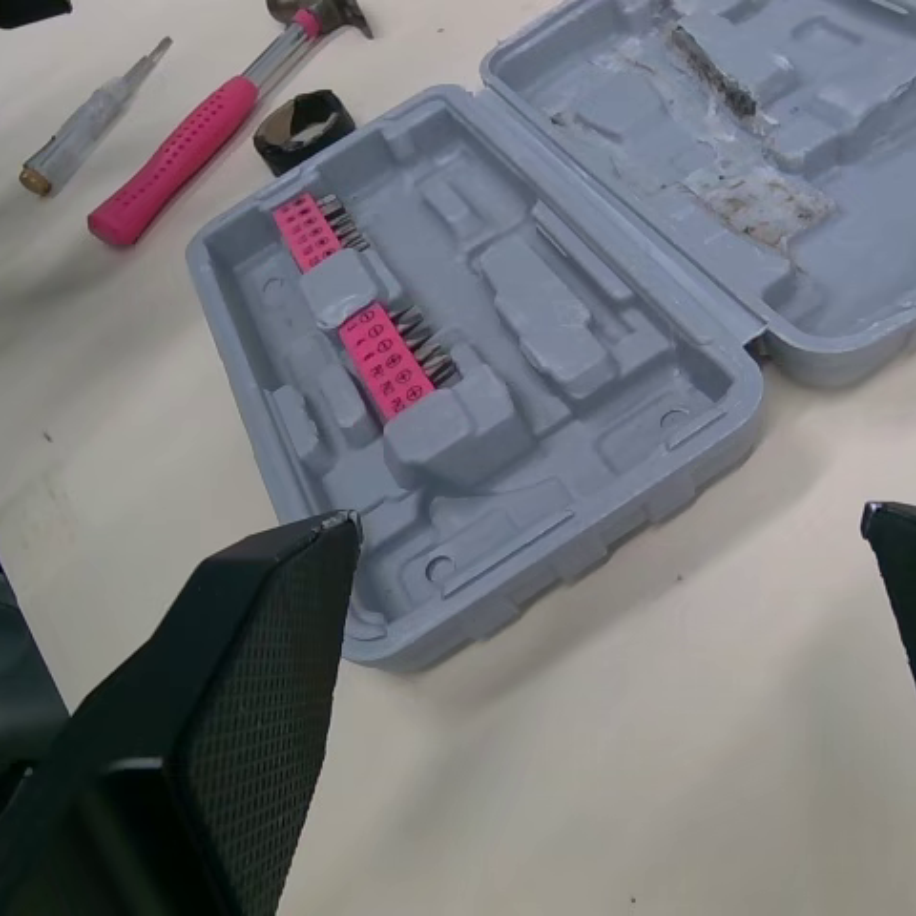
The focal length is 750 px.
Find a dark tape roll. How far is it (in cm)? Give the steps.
Location: (313, 119)
Opposite edges: (259, 153), (342, 103)
Span in pixels = √((342 - 259)² + (153 - 103)²) = 97 px
True span ≈ 4.2 cm
Distance from the camera = focal length · true span / span in pixels = 750 · 4.2 / 97 = 32.5 cm
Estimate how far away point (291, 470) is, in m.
0.208
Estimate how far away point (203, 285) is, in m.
0.260
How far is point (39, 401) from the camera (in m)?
0.285
